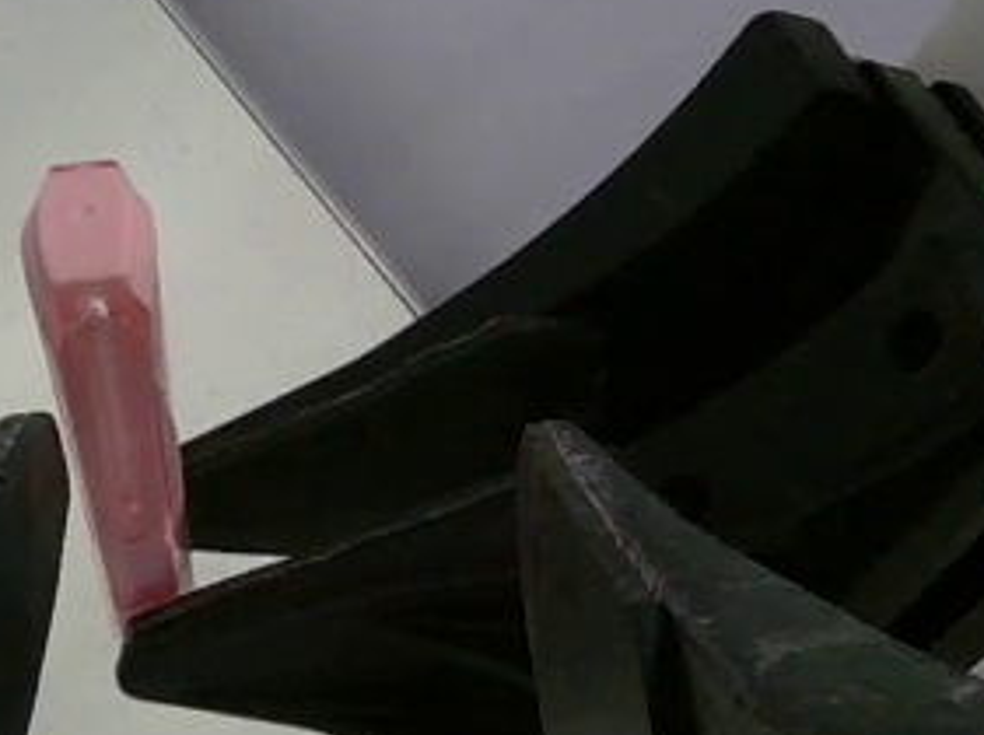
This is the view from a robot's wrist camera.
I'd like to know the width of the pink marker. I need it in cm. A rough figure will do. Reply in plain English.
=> The width of the pink marker is 1 centimetre.
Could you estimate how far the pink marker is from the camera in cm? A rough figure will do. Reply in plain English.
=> Relative to the camera, the pink marker sits at a depth of 15 centimetres.
